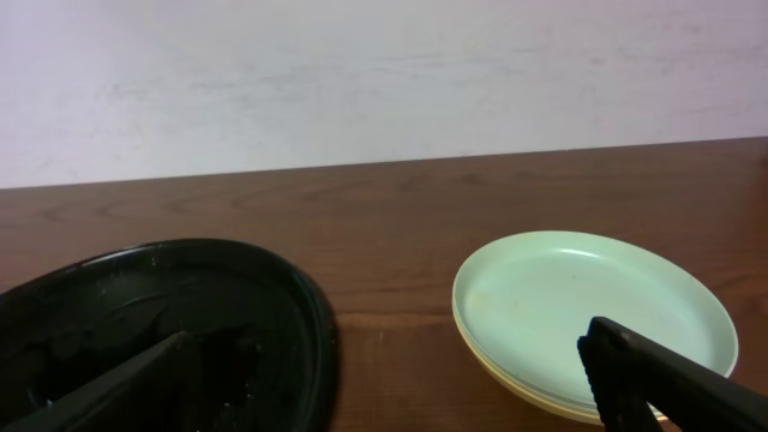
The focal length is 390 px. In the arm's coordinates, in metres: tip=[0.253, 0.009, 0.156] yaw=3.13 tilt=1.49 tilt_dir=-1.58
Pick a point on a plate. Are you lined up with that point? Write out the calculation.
Plate: pixel (545, 280)
Spot straight below the gripper: below the image
Gap right in the image ≈ 0.130 m
Gap up in the image ≈ 0.201 m
Image right, in the arm's axes = (cos(yaw), sin(yaw)) = (cos(3.13), sin(3.13)) = (-1.000, 0.012)
Image up, in the arm's axes = (-sin(yaw), cos(yaw)) = (-0.012, -1.000)
Move = gap right × image right + gap up × image up = 0.130 × (-1.000, 0.012) + 0.201 × (-0.012, -1.000) = (-0.132, -0.199) m
Goal = tip + move = (0.253, 0.009) + (-0.132, -0.199) = (0.121, -0.190) m
Distance to move = √((-0.132)² + (-0.199)²) = 0.239 m
Lined up (within 0.02 m)? 0.239 ≥ 0.02, so no
